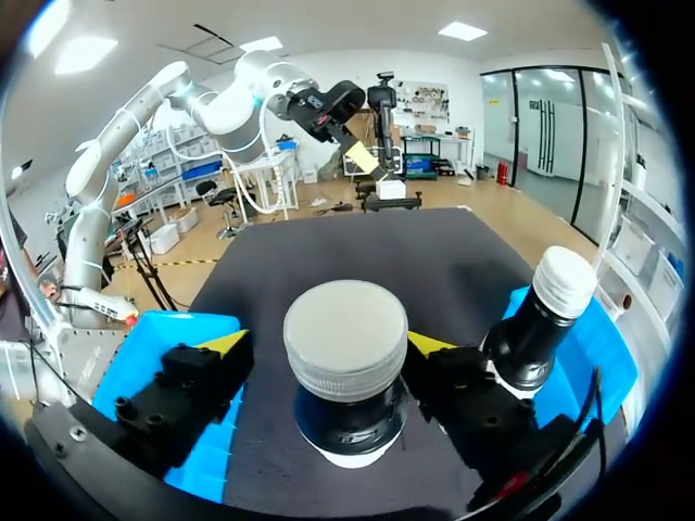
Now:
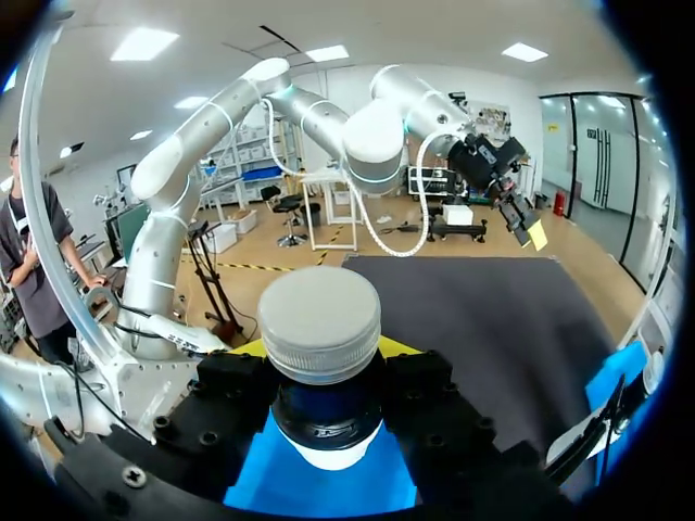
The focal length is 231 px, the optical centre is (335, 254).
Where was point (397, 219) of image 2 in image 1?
[332, 201]
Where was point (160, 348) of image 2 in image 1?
[91, 319]
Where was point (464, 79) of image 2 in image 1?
[401, 61]
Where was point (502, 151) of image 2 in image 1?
[329, 95]
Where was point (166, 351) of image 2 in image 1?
[96, 321]
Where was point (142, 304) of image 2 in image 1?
[76, 281]
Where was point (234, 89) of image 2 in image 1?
[141, 95]
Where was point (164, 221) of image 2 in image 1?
[90, 213]
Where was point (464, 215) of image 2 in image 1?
[396, 189]
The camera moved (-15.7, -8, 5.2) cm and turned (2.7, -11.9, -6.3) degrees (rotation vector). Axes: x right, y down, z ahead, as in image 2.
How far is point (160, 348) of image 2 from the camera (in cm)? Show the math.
In image 1: (91, 319)
Lens distortion: too large to triangulate
Estimated depth: about 32.0 cm
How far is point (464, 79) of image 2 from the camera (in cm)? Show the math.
In image 1: (401, 61)
Lens distortion: too large to triangulate
Estimated depth: about 271.8 cm
